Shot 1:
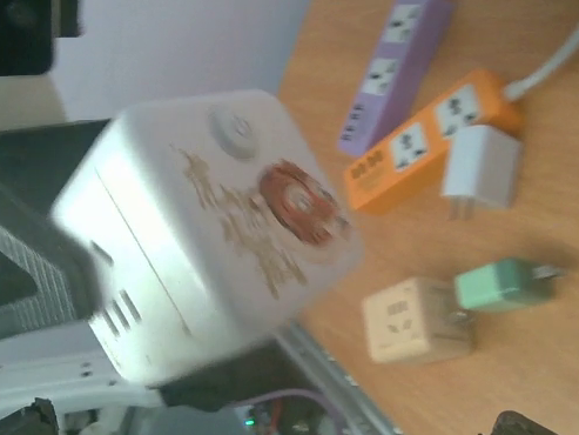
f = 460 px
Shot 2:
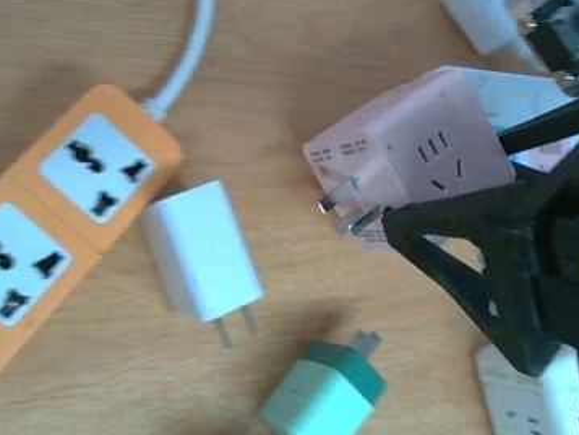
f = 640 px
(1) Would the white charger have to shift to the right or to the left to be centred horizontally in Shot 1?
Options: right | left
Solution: left
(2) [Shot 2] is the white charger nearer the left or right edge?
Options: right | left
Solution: left
